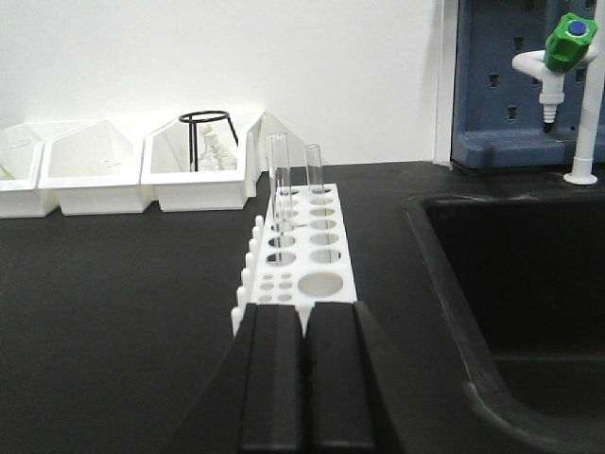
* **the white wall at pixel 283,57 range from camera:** 0.828 m
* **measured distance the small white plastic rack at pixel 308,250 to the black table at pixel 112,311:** 0.236 m
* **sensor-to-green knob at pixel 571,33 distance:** 0.467 m
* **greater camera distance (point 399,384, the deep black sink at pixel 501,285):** the deep black sink at pixel 501,285
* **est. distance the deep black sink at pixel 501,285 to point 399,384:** 0.694 m
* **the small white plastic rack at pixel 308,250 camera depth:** 0.355 m
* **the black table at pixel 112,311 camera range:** 0.471 m
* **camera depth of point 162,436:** 0.322 m
